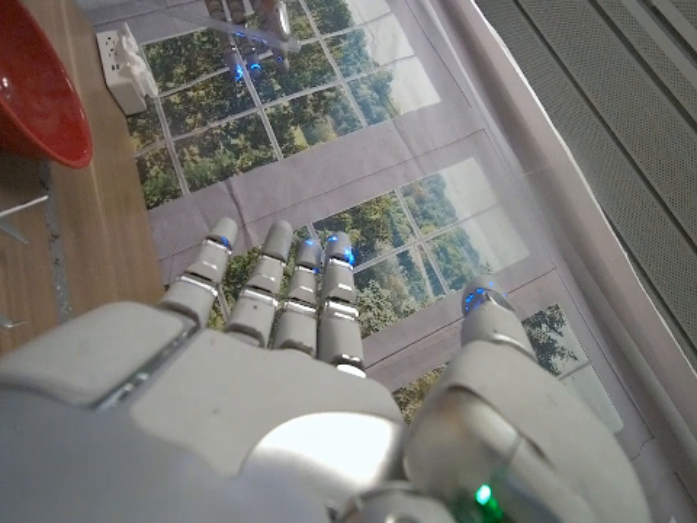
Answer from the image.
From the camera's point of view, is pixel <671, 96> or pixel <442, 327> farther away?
The farther one is pixel <671, 96>.
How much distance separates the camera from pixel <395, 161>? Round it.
28 in, roughly.
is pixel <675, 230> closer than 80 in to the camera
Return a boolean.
True
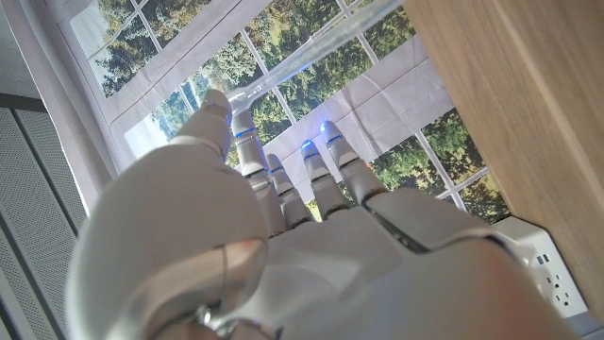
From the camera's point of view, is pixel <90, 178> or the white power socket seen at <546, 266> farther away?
The farther one is pixel <90, 178>.
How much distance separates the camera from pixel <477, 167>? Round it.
16 in, roughly.
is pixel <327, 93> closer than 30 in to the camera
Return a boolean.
True
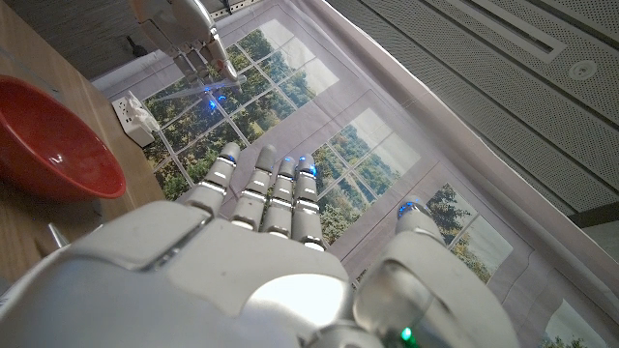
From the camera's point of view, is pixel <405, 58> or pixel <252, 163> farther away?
The farther one is pixel <405, 58>.
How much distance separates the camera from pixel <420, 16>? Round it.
50 in, roughly.
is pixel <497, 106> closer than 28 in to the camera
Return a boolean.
False
